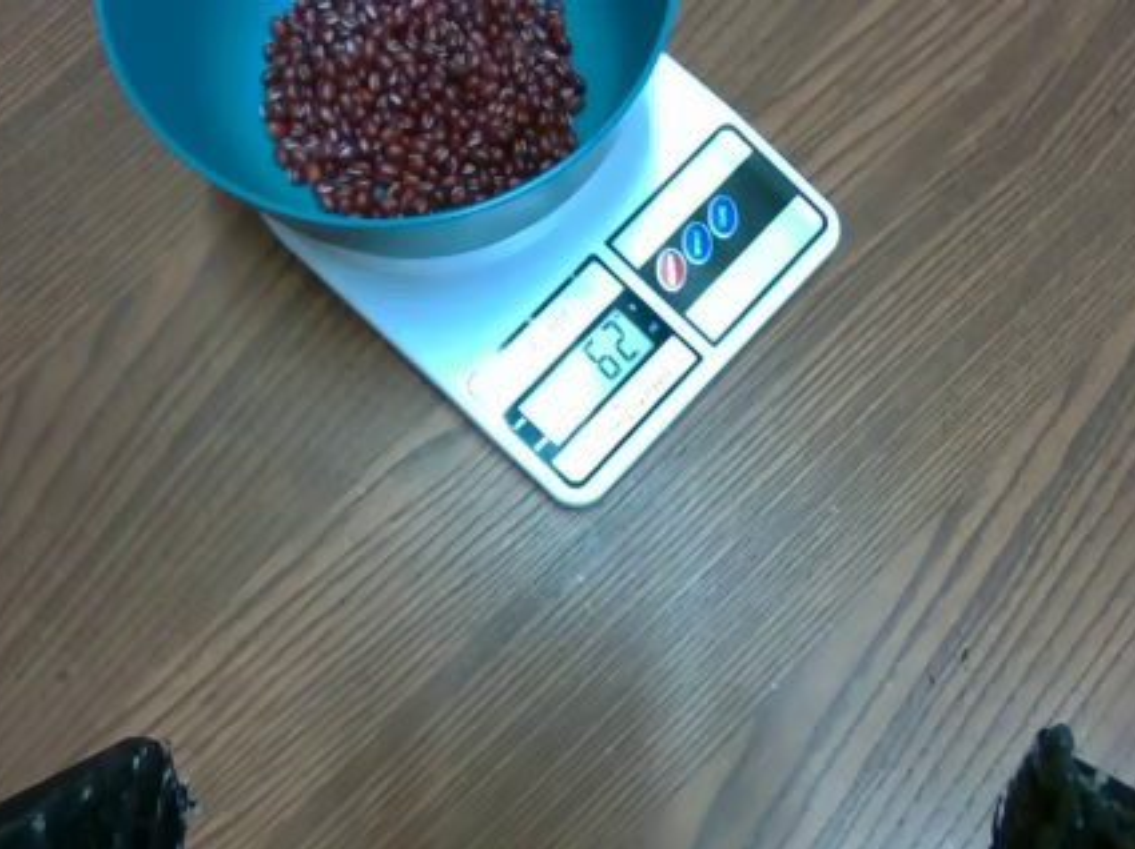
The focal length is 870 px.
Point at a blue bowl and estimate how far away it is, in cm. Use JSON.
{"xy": [182, 44], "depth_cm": 27.1}
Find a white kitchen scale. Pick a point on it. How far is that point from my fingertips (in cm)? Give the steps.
Where the fingertips would meet: at (596, 789), depth: about 9.5 cm
White kitchen scale: at (575, 324), depth: about 31.4 cm
Forward = object depth - fingertip depth = 31.4 - 9.5 = 21.9 cm
Right of the fingertips: about -1.0 cm
Down from the fingertips: about -9.1 cm
Distance = sqrt(forward^2 + right^2 + down^2) = sqrt(21.9^2 + (-1.0)^2 + (-9.1)^2) = 23.7 cm
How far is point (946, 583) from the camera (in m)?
0.323
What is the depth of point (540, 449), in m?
0.310
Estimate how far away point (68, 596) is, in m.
0.314
